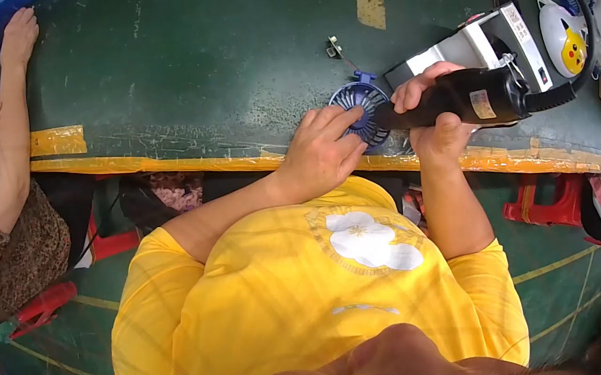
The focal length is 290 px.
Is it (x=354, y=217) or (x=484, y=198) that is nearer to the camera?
(x=354, y=217)

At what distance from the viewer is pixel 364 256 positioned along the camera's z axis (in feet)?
0.902

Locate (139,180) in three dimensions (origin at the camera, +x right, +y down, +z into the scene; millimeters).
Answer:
(-510, -20, 807)

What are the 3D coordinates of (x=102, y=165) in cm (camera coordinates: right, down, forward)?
(-29.5, -3.0, 35.4)

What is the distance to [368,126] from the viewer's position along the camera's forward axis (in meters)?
0.387

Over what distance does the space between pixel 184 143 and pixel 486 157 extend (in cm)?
47.2

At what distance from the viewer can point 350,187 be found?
0.459 m

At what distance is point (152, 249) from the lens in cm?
32.6

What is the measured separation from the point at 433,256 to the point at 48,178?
0.922m

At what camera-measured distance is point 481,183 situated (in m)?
1.163

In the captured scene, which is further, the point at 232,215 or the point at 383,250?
the point at 232,215

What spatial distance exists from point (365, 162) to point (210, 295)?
268mm

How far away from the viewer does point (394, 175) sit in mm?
600

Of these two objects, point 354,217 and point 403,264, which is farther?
point 354,217

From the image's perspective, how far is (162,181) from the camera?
84.0 centimetres

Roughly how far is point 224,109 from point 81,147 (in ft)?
0.789

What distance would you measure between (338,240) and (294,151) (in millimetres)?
127

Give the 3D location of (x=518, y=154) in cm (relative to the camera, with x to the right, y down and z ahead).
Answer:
(39.8, -5.5, 40.7)

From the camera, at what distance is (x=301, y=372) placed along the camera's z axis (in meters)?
0.087

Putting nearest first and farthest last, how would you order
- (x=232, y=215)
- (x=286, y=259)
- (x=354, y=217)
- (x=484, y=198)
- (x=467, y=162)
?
(x=286, y=259)
(x=354, y=217)
(x=232, y=215)
(x=467, y=162)
(x=484, y=198)

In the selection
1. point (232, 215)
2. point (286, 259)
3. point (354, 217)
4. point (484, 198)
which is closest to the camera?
point (286, 259)

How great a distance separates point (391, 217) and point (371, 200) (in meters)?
0.137

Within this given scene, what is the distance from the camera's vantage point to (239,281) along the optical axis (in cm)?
24.5
